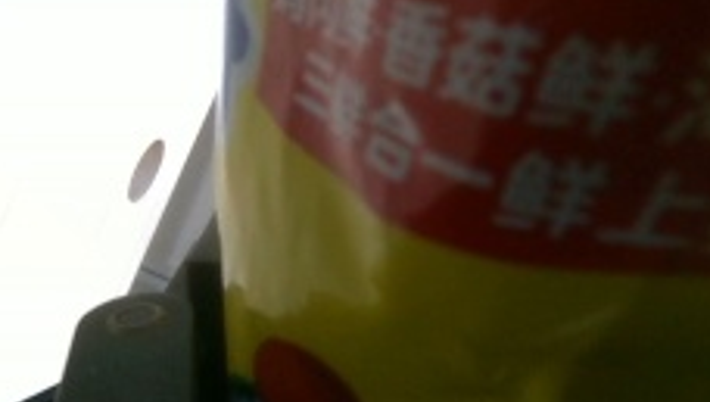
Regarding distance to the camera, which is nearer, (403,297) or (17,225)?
(403,297)

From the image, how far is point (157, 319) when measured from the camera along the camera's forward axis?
0.08 metres

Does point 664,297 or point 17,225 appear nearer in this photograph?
point 664,297

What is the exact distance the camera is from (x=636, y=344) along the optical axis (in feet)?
0.19

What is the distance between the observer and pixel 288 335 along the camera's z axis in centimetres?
6.8

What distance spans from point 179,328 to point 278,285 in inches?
0.66

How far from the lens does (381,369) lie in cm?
6.3

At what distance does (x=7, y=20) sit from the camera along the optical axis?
256 mm

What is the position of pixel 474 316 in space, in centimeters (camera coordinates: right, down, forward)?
(1.0, 1.0, 5.8)

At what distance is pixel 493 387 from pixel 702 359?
1.8 centimetres

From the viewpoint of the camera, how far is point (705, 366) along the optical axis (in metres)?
0.06

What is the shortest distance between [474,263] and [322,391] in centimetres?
2.2

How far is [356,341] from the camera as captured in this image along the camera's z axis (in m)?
0.06

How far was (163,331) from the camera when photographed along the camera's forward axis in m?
0.08

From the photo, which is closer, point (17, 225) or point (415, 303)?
point (415, 303)

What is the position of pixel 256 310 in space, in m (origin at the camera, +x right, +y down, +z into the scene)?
(-0.010, 0.011, 0.071)
